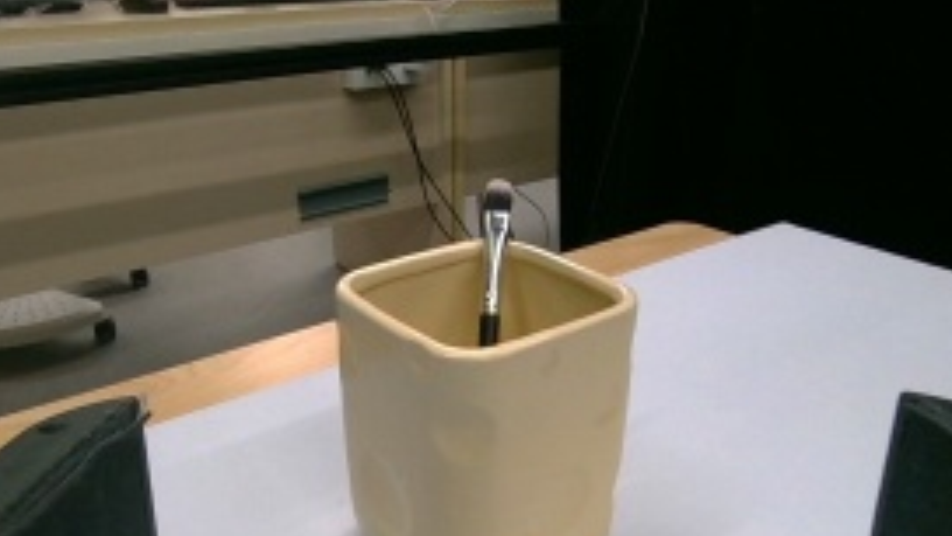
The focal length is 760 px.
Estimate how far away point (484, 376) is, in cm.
21.2
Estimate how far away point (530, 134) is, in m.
1.786
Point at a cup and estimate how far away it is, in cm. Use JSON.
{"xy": [484, 425], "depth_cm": 22.0}
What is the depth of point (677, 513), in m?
0.319
